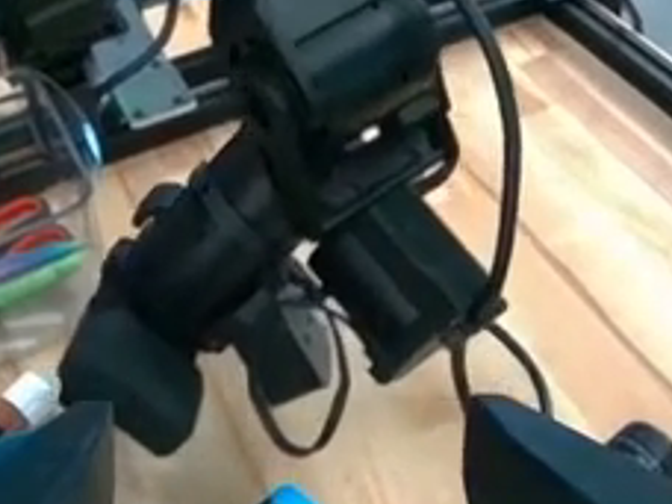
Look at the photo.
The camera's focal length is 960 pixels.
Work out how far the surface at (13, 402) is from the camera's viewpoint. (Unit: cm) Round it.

49 cm

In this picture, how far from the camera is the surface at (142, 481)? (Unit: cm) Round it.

49 cm

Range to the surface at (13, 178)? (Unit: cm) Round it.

66 cm

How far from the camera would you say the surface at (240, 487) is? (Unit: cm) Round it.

49 cm

